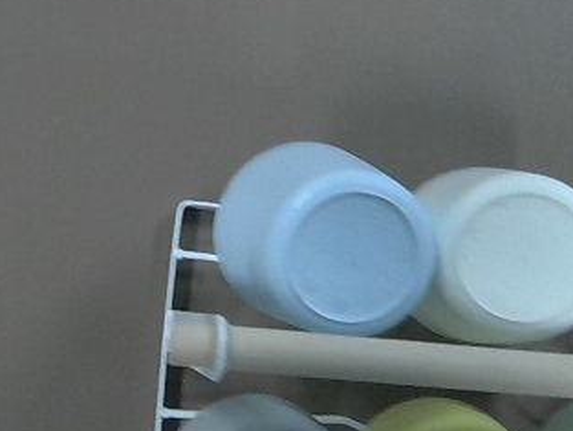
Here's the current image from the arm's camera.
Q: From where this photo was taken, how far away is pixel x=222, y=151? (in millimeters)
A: approximately 457mm
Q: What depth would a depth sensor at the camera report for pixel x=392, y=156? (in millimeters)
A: approximately 470mm
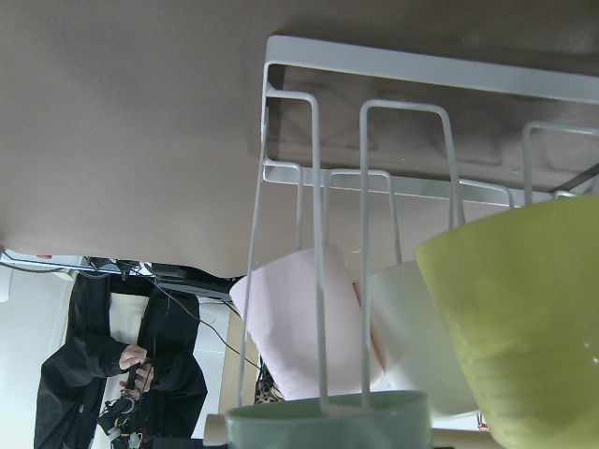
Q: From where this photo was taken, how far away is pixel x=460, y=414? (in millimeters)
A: approximately 223mm
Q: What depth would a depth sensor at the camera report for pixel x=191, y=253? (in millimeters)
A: approximately 582mm
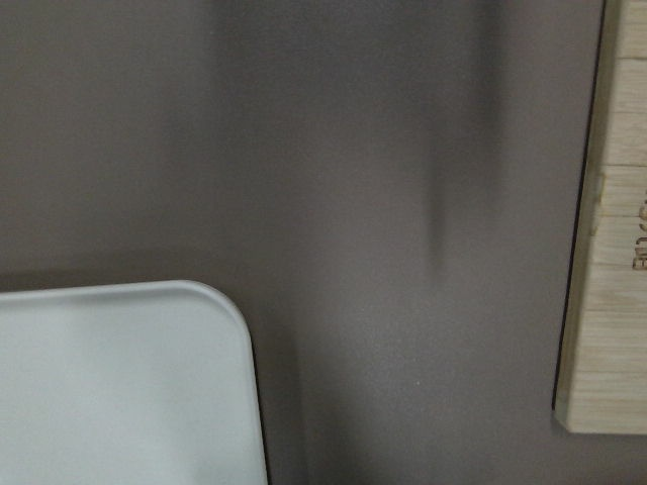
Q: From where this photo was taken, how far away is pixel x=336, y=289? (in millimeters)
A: approximately 238mm
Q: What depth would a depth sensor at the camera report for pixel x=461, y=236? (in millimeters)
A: approximately 230mm
